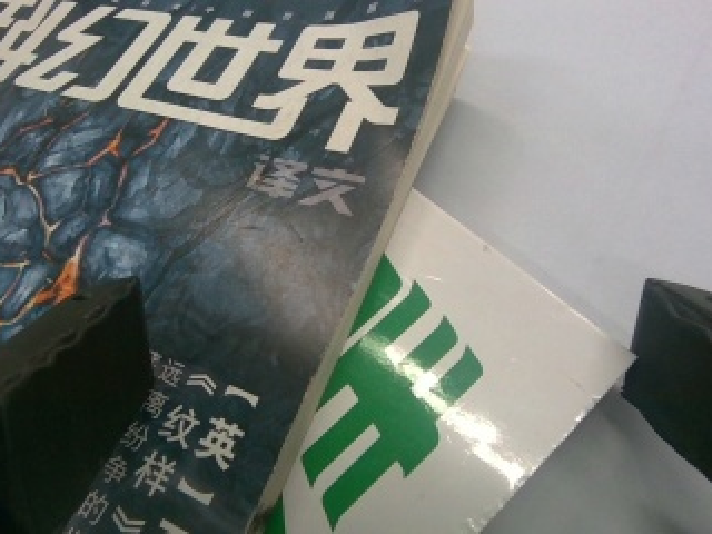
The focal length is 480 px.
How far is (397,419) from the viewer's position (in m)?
0.088

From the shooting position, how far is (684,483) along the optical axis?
0.094 meters

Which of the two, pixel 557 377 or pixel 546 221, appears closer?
pixel 557 377

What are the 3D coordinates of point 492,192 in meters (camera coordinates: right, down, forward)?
(0.037, -0.020, 0.131)

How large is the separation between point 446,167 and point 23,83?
0.429 feet

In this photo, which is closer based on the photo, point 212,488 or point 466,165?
point 212,488

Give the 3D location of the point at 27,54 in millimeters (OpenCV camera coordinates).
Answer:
(-105, -68, 150)

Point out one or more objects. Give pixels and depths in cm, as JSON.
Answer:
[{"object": "dark cover", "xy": [152, 201], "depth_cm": 10.3}]

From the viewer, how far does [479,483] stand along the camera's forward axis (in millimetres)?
82

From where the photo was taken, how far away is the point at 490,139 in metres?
0.140

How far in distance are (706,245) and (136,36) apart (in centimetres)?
16.6

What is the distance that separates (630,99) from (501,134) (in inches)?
1.49

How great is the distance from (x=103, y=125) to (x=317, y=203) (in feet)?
0.217

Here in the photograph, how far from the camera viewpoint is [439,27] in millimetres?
115

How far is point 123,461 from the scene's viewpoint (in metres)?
0.078

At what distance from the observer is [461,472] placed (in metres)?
0.083

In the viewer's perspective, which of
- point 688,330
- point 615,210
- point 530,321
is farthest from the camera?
point 615,210

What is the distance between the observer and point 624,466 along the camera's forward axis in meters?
0.097
